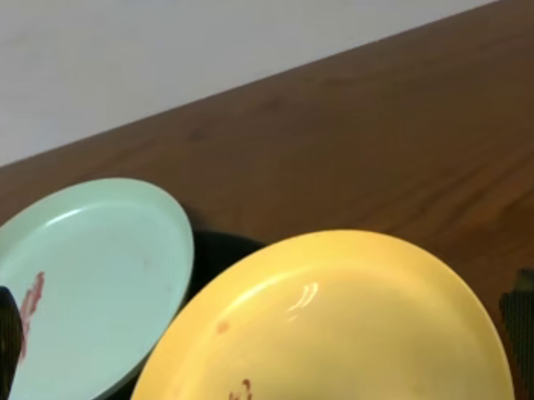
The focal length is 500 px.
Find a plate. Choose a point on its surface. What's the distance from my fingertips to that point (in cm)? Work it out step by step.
Where the fingertips would meet: pixel (247, 320), depth ≈ 9.5 cm
Plate: pixel (339, 325), depth ≈ 26.4 cm
Forward = object depth - fingertip depth = 26.4 - 9.5 = 16.9 cm
Right of the fingertips ≈ 4.9 cm
Down from the fingertips ≈ 6.5 cm
Straight-line distance = √(forward² + right² + down²) = √(16.9² + 4.9² + 6.5²) = 18.8 cm
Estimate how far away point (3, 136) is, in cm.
60.1
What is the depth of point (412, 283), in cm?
25.7
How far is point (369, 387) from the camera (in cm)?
23.4
